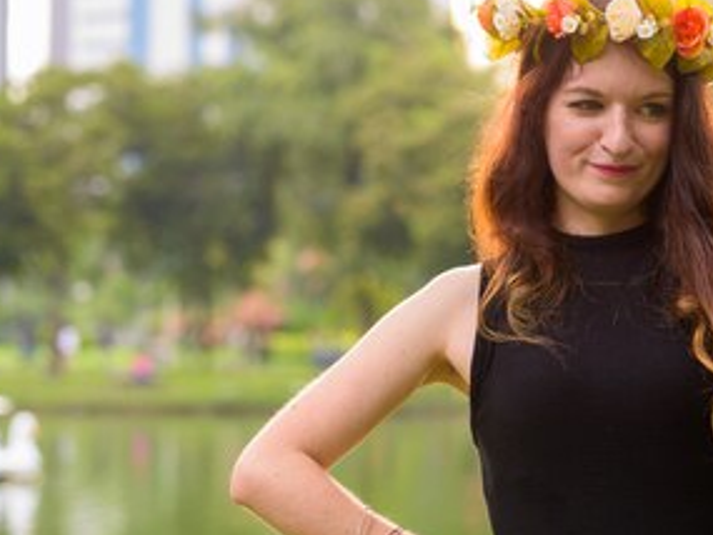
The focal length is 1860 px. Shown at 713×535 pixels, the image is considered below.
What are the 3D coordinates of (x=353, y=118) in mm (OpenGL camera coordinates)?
(-50, 3166, -39762)

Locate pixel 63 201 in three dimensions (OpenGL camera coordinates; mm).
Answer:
(-6564, 1485, -42157)

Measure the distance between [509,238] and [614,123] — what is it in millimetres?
186

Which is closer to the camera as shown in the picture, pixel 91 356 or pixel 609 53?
pixel 609 53

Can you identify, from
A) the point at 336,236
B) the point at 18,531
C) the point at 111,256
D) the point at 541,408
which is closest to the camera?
the point at 541,408

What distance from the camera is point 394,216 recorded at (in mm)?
38342

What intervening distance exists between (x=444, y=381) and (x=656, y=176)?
1.36 feet

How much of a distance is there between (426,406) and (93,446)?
10812mm

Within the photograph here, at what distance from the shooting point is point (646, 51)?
218 centimetres

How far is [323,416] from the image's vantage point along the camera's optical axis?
7.39 feet

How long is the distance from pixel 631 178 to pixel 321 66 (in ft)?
131

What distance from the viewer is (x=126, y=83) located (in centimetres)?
4282

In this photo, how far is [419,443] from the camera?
26.5m

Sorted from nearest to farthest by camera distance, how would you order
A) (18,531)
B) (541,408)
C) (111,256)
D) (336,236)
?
(541,408), (18,531), (336,236), (111,256)

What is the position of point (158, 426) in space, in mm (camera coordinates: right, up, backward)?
(-3380, -2721, -32002)

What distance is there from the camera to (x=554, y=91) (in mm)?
2234

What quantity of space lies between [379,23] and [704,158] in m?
40.7

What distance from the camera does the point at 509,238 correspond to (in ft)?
7.25

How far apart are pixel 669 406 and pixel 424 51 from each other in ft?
125

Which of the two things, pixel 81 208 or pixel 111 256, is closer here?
pixel 81 208

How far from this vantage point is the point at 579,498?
2.04 metres

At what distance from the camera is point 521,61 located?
2299mm

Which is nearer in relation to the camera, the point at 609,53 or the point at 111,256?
the point at 609,53
